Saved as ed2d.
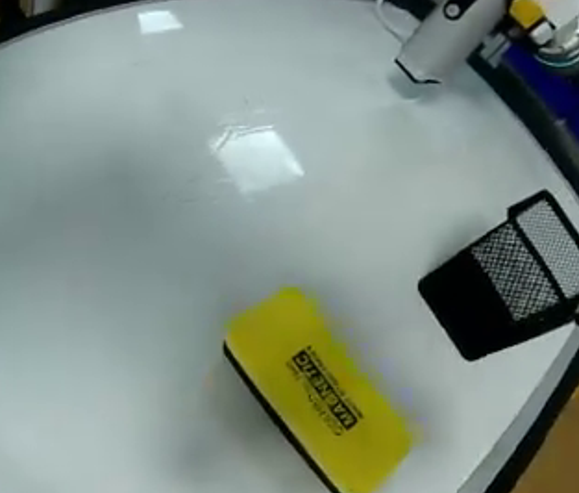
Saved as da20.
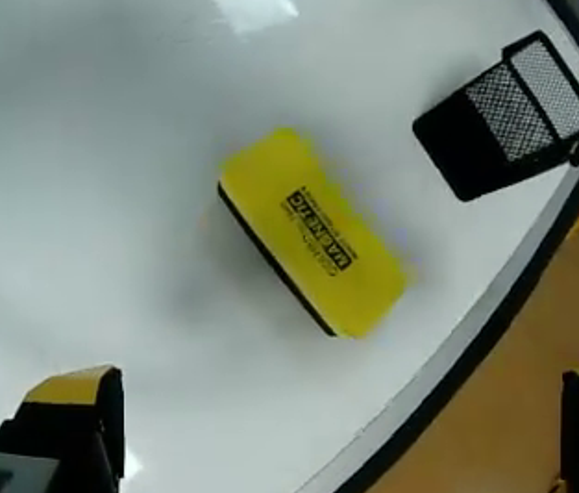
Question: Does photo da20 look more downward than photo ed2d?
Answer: yes

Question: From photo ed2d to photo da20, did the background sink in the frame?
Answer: no

